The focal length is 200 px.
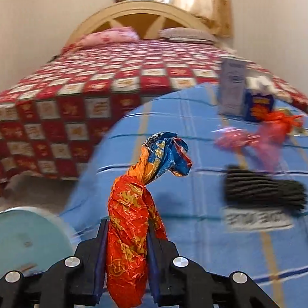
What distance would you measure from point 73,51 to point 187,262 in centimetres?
219.8

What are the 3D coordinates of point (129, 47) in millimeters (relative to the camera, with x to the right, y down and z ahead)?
(-180, -951, 1551)

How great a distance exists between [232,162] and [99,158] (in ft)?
0.656

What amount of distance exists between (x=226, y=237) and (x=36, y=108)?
73.8 cm

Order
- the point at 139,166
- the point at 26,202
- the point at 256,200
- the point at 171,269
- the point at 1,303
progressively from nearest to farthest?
the point at 1,303, the point at 171,269, the point at 139,166, the point at 256,200, the point at 26,202

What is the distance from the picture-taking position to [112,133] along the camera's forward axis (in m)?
0.340

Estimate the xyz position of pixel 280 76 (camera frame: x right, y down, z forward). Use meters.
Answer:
(1.532, -0.964, 1.863)

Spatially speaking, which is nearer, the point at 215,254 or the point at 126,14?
the point at 215,254

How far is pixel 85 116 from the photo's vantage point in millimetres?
666

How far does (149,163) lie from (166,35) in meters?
2.238

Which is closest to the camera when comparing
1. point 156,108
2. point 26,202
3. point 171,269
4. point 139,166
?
point 171,269

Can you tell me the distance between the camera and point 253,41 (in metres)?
2.113

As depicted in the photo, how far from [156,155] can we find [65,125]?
24.92 inches

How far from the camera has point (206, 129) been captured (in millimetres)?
350

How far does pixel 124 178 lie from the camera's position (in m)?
0.128

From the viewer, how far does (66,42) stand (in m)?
2.134

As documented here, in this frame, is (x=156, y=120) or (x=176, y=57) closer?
(x=156, y=120)

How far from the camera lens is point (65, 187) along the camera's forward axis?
1023 millimetres

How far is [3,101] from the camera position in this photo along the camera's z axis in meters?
0.637

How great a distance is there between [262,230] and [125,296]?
176 millimetres

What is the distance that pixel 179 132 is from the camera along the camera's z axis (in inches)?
13.13

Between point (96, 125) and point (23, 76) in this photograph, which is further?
point (23, 76)

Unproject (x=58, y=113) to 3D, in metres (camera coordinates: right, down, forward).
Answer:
(-0.347, -0.157, 0.655)
